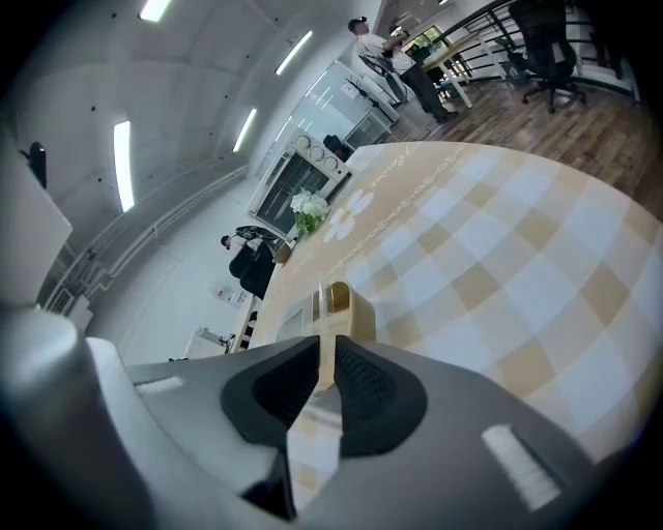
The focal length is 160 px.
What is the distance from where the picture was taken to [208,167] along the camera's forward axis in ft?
11.945

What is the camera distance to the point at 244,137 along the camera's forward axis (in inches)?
150.42

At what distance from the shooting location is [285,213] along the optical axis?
0.649m

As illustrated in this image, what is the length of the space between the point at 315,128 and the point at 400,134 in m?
2.357

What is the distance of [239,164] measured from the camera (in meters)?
4.405

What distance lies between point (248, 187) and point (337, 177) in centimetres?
519.4

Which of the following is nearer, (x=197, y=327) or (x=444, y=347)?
(x=444, y=347)

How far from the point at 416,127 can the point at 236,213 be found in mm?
4584

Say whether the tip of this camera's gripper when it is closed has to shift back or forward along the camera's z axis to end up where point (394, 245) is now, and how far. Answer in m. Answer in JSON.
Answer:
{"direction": "forward", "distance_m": 0.091}

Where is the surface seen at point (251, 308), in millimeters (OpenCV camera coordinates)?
(-527, 356, 1001)

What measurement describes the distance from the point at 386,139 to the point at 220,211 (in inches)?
178.43

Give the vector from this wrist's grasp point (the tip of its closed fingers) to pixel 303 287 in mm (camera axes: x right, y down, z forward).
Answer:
(-52, 19, 275)

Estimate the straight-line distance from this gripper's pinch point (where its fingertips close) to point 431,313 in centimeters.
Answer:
10.0

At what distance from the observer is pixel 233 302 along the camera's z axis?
268.3cm

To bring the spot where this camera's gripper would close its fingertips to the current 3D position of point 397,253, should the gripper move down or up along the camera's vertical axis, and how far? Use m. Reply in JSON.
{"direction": "up", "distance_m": 0.059}

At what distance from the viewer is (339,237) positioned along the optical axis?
357mm

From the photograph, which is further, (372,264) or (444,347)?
(372,264)

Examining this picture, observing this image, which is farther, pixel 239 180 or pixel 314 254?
pixel 239 180

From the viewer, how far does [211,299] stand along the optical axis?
2.547 meters

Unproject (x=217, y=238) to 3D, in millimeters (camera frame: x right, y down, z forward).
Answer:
(-2537, -450, 3173)

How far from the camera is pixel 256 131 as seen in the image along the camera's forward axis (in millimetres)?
3725

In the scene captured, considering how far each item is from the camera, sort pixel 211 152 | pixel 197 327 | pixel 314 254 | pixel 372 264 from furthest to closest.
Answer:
pixel 211 152
pixel 197 327
pixel 314 254
pixel 372 264

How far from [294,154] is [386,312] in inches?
22.99

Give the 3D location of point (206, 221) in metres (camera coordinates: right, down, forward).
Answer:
(-2.900, -0.895, 3.185)

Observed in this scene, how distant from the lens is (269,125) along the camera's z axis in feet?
11.844

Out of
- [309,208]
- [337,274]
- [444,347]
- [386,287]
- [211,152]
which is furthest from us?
[211,152]

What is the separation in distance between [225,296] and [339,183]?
10.114 ft
